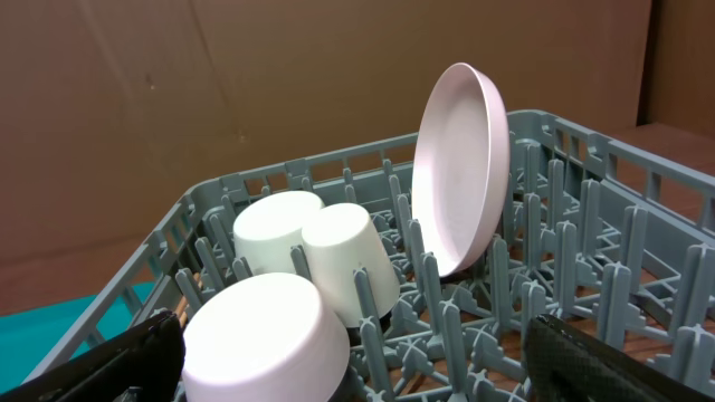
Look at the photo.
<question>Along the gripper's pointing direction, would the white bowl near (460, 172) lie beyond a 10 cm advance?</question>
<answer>yep</answer>
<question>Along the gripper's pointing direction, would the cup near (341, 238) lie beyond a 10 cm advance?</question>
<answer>yep</answer>
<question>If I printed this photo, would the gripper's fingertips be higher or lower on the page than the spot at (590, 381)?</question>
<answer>higher</answer>
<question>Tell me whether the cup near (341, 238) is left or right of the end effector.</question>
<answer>left</answer>
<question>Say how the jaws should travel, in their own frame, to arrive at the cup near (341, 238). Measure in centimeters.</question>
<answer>1.1 left, 6.8 down and 16.2 forward</answer>
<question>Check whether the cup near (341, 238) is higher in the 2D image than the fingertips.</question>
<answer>yep</answer>
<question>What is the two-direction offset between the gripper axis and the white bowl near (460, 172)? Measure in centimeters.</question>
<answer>9.8 right and 4.6 down</answer>
